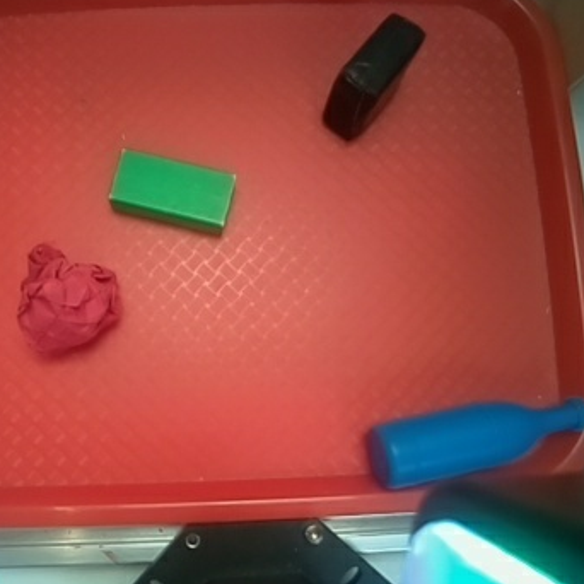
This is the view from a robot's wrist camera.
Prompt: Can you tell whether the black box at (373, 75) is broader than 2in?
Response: No.

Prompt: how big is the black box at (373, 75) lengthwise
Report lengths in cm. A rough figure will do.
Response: ~6cm.

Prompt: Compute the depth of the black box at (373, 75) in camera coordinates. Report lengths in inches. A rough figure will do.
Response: ~11in.

